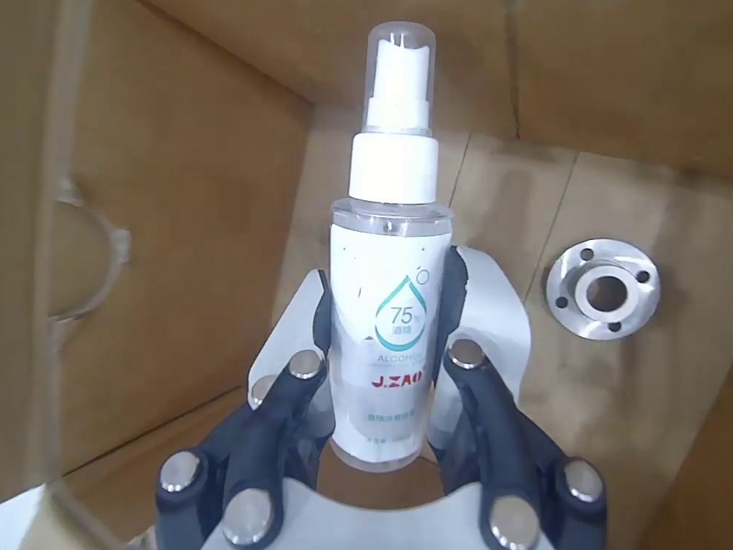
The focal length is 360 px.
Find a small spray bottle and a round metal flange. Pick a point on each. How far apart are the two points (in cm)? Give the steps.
Small spray bottle: at (391, 234), depth ≈ 10.2 cm
Round metal flange: at (603, 284), depth ≈ 19.3 cm
Difference in the image plane ≈ 12.0 cm
Depth difference = 19.3 - 10.2 = 9.1 cm
Straight-line distance = √(difference in the image plane² + depth difference²) = √(12.0² + 9.1²) = 15.1 cm
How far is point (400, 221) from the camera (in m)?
0.102
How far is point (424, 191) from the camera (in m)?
0.106
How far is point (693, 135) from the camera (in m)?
0.131
